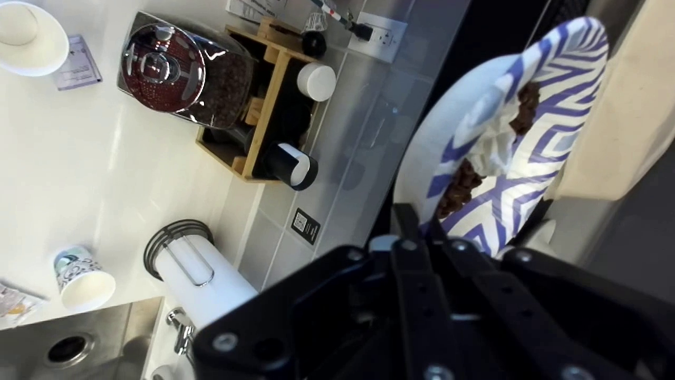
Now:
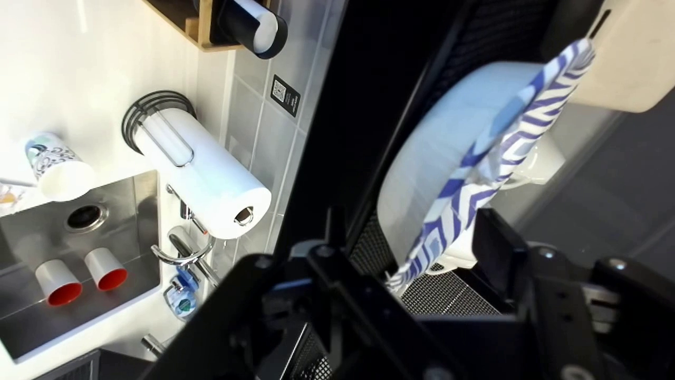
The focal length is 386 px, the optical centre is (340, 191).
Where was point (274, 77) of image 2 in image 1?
[297, 210]
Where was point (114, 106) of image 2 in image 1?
[142, 230]
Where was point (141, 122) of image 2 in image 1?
[166, 244]
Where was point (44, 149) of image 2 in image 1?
[75, 259]
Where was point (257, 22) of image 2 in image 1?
[296, 160]
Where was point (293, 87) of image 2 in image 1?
[315, 218]
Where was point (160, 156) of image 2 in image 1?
[178, 276]
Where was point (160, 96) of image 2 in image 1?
[187, 224]
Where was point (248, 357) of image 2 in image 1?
on the gripper
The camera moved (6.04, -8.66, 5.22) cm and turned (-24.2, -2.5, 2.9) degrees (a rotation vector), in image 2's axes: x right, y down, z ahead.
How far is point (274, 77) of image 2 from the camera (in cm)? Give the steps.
In image 1: (297, 210)
Lens distortion: small
With the camera's turn undone = (297, 210) rotated by (24.2, 2.5, -2.9) degrees = (308, 42)
Shift in y = 42 - 77 = -35 px
Pixels from centre = 42 - 191 = -149 px
Depth = (focal length * move down - pixels from centre * move ahead) / shift = (386 * (-8.66) - (-149) * 5.22) / (-35) = (-3342.76 - (-777.78)) / (-35) = -2564.98 / (-35) = 73.3 cm
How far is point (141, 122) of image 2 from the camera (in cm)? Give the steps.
In image 1: (166, 244)
Lens distortion: small
With the camera's turn undone = (166, 244) rotated by (24.2, 2.5, -2.9) degrees = (180, 87)
Shift in x = 180 - 141 = 39 px
Pixels from centre = 180 - 340 = -160 px
Depth = (focal length * move right - pixels from centre * move ahead) / shift = (386 * 6.04 - (-160) * 5.22) / 39 = (2331.44 - (-835.2)) / 39 = 3166.64 / 39 = 81.2 cm
